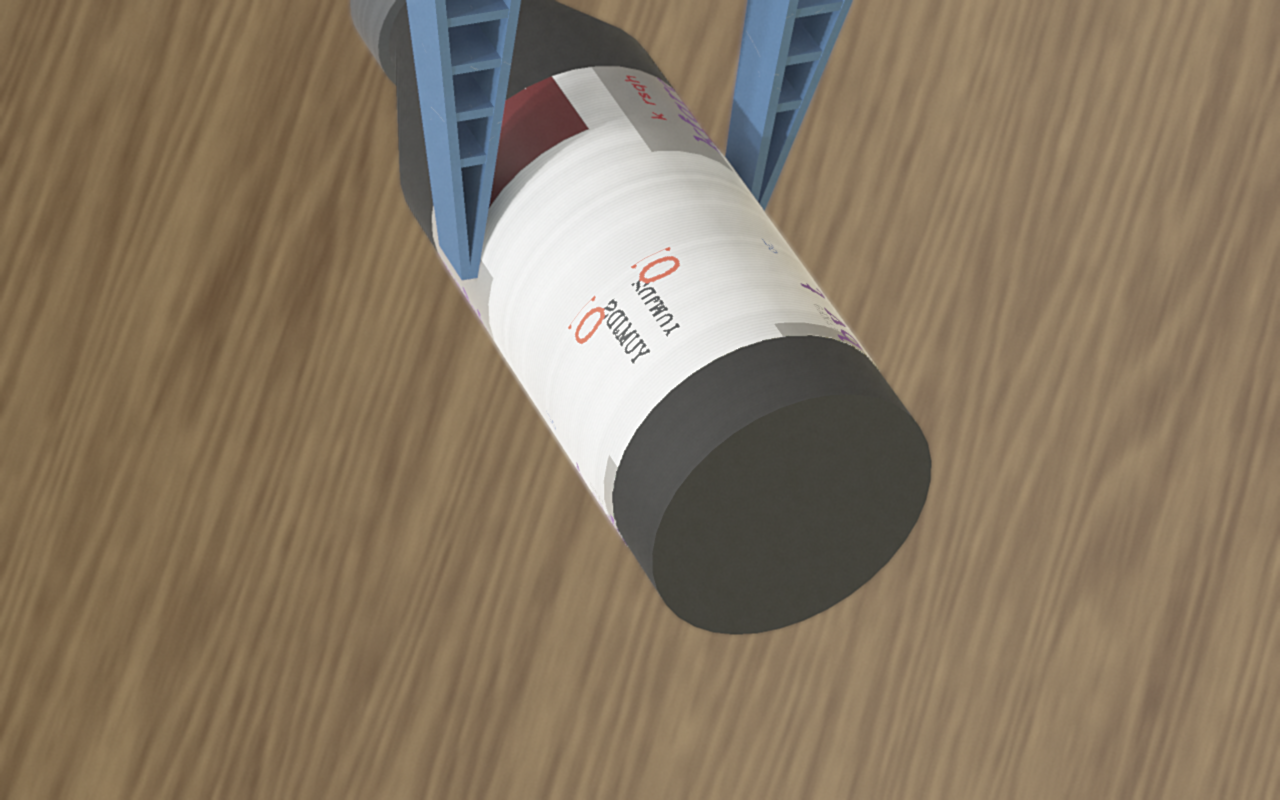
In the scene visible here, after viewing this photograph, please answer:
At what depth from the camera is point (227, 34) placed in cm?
194.5

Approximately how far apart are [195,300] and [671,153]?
3.643ft

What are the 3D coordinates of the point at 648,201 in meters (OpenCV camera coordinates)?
(0.001, -0.032, 0.805)

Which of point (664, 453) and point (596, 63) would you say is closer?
point (664, 453)

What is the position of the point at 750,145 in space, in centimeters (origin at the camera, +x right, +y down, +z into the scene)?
(1.8, -4.2, 83.4)

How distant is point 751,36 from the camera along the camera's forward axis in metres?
0.826

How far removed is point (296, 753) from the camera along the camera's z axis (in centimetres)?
186.2

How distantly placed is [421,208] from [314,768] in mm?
1036

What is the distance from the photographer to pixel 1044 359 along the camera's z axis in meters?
1.919

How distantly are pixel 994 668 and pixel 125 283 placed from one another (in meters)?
0.361

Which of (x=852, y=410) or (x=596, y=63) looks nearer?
(x=852, y=410)

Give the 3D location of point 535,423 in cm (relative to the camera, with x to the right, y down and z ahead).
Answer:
(-4.0, 0.9, 190.3)

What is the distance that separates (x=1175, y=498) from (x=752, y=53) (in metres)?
1.097

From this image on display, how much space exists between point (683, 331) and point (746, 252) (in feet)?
0.071

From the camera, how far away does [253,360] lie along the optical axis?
6.255 feet

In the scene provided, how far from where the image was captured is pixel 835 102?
1947 mm

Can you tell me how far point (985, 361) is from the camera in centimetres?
191.8

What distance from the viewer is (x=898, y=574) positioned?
1891mm

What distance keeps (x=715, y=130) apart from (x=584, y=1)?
0.073m

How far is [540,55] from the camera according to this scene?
2.732 feet
